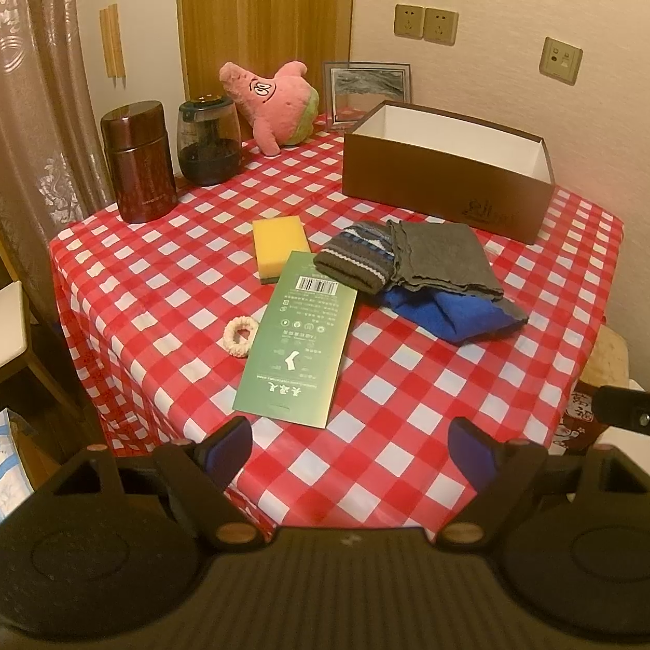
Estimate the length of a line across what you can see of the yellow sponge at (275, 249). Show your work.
True size ≈ 7.2 cm
Edge pixels: (254, 253), (309, 244)
Apparent size = √((309 - 254)² + (253 - 244)²) = 56 px
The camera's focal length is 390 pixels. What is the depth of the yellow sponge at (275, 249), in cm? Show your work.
Distance = focal length × true size / apparent size = 390 × 7.2 / 56 = 50.1 cm
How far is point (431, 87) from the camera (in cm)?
80.8
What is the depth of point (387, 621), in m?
0.041
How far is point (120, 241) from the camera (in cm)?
53.6
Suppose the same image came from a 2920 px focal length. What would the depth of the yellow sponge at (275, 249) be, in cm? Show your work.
Distance = focal length × true size / apparent size = 2920 × 7.2 / 56 = 375.4 cm
